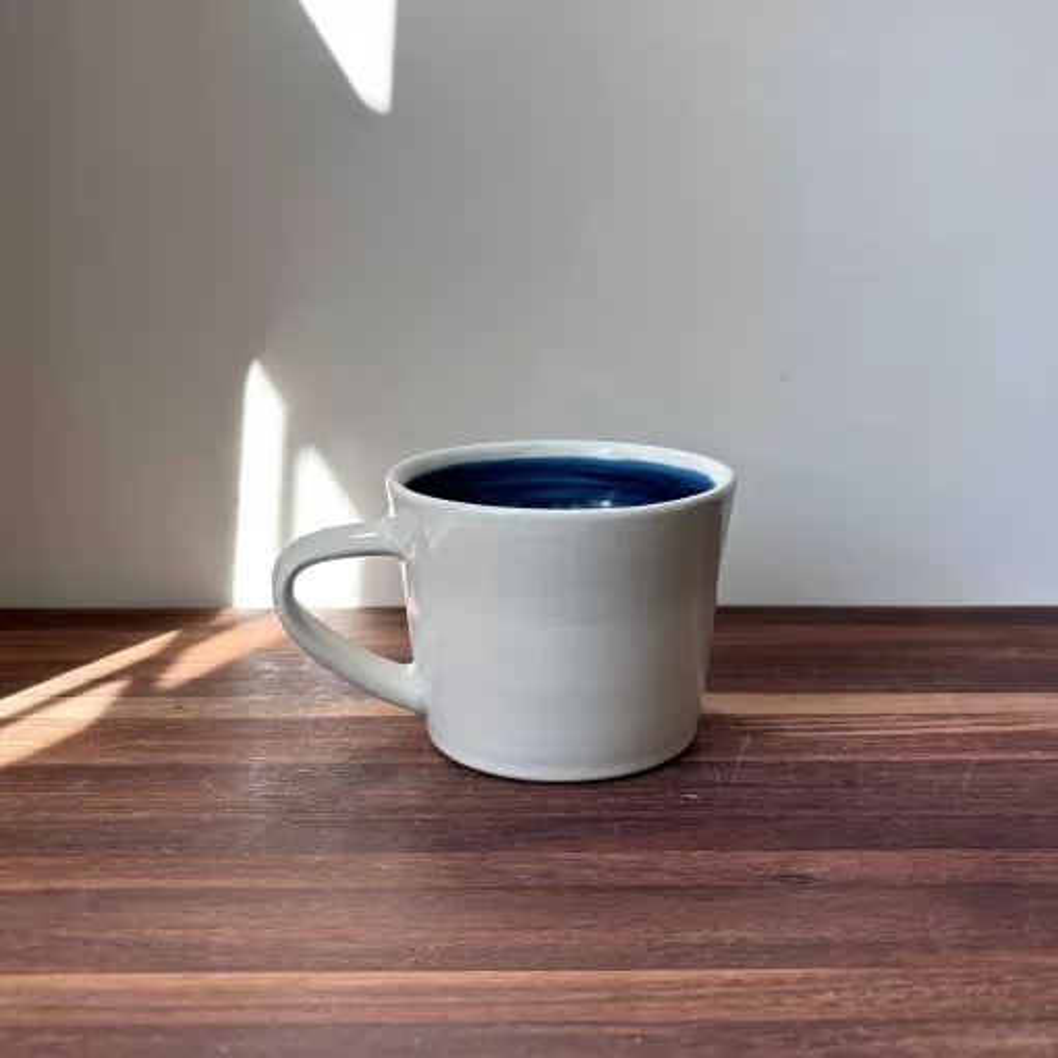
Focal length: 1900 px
How far back from the lens is the mug rim? Roughly is fine. Answer in a sentence.
Answer:
From the viewpoint of this photo, the mug rim is 0.55 meters away.
Determine whether the spot at x=223, y=220 is positioned farther from the camera than the mug base. (yes/no)
Answer:
Yes
Work out which of the spot at x=428, y=3 and the ceramic mug at x=538, y=600 is closer to the camera. Answer in a sentence.
Answer:
Comparing the spot at x=428, y=3 with the ceramic mug at x=538, y=600, the nearer to the camera is the ceramic mug at x=538, y=600.
Between the ceramic mug at x=538, y=600 and the mug handle at x=328, y=637, what's the distance? Roughly is fine. Answer in a sentence.
Answer:
distance from the ceramic mug at x=538, y=600 to the mug handle at x=328, y=637 is roughly 0.07 meters
Give an estimate of the distance between the mug base at x=567, y=768 and the mug rim at x=561, y=449. Roughly is fine. Answer in a sentence.
Answer:
A straight line from the mug base at x=567, y=768 to the mug rim at x=561, y=449 would be 0.10 meters long.
Let me know the depth of the spot at x=1021, y=722. Roughly is fine. Answer in a sentence.
Answer:
The z-distance from the camera to the spot at x=1021, y=722 is 0.53 meters.
Estimate the distance between the camera and the mug handle. Roughly is fine. Answer in a sentence.
Answer:
The mug handle lies at roughly 0.52 meters from the camera.
